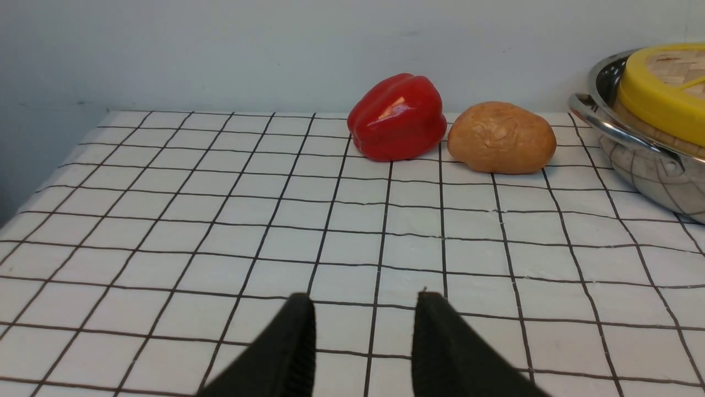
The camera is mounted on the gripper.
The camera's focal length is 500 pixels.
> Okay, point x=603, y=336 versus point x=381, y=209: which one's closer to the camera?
point x=603, y=336
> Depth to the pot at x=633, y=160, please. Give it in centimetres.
approx. 35.1 cm
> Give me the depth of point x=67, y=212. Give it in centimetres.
approx. 38.7 cm
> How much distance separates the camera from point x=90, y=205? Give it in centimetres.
approx. 39.5 cm
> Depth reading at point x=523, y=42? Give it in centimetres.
approx. 48.1 cm
